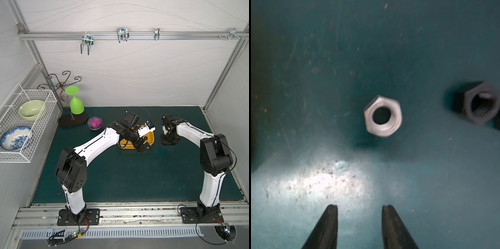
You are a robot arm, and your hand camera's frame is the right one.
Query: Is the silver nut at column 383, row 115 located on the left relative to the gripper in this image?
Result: no
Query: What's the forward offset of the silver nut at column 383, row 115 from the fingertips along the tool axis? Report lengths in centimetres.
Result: 4.4 centimetres more.
